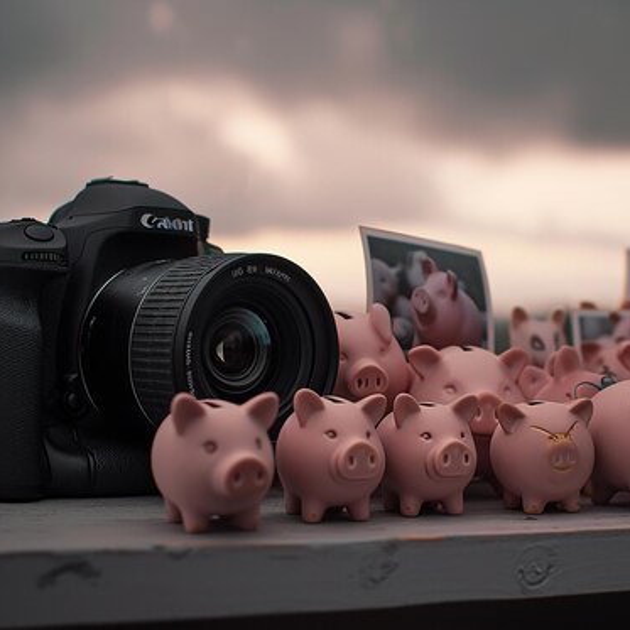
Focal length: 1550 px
Estimate the camera's range to the camera lens located at x=205, y=335. (Unit: cm)
Answer: 53.5
Find the distance between the camera grip located at x=2, y=379 and the camera. (Unit: cm)
Answer: 53.9
Work out how far the pink piggy bank located at x=215, y=460 is from the camera's viewpoint. (Unit: cm)
Answer: 46.5
